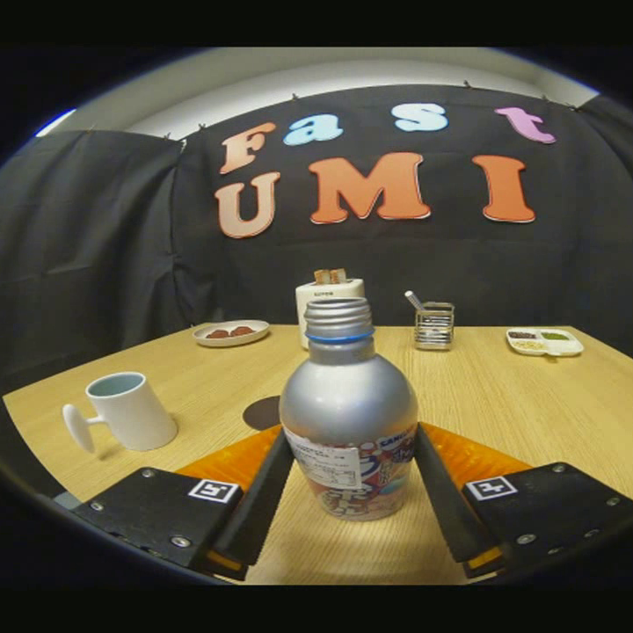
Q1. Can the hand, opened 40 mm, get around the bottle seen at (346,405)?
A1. no

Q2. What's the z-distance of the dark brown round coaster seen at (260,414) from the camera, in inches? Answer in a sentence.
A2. The dark brown round coaster seen at (260,414) lies at roughly 13 in from the camera.

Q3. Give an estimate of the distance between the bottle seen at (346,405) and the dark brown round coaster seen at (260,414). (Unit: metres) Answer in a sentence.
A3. As the crow flies, the bottle seen at (346,405) to the dark brown round coaster seen at (260,414) is 0.26 m.

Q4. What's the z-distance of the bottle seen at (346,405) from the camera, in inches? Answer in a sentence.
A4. The bottle seen at (346,405) has a depth from the camera of 4 in.

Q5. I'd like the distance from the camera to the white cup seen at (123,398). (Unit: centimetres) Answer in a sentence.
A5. The white cup seen at (123,398) has a depth from the camera of 20 cm.

